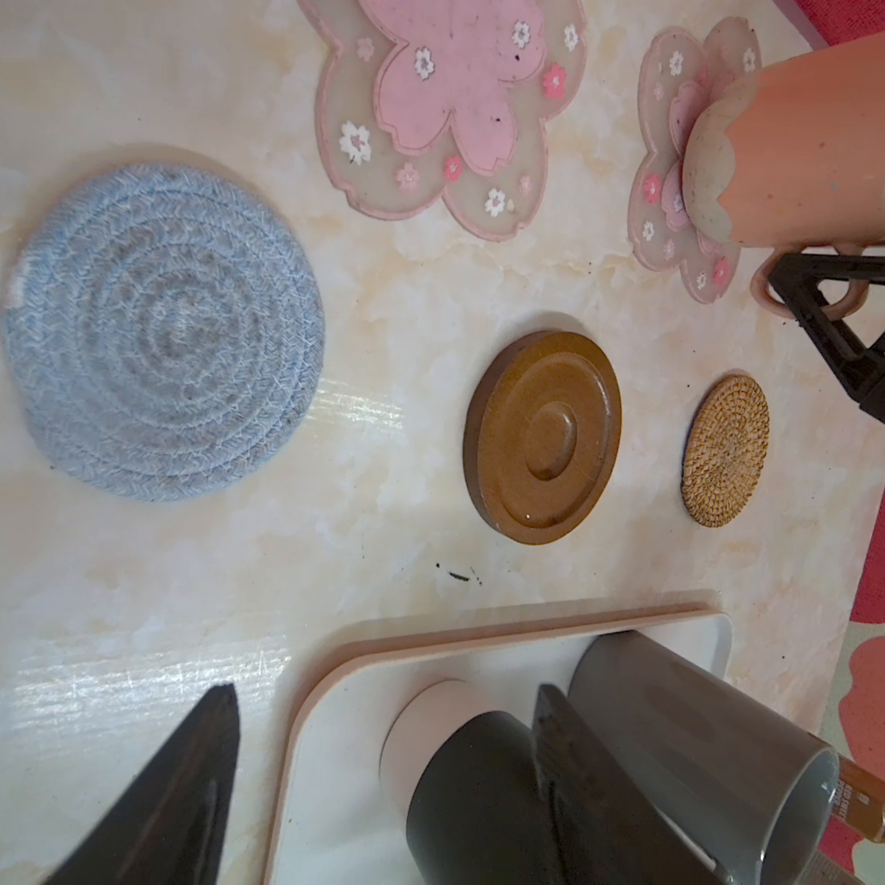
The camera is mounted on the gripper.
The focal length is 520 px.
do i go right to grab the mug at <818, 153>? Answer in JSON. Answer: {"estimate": true}
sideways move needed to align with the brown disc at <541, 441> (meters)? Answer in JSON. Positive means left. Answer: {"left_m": -0.09}
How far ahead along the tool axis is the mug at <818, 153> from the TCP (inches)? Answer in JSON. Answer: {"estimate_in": 8}
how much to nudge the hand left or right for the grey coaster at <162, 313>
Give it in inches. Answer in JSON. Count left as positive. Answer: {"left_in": 3}
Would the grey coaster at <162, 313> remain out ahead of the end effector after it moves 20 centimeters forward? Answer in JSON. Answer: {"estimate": false}
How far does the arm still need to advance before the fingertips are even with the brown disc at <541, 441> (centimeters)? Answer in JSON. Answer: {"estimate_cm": 18}
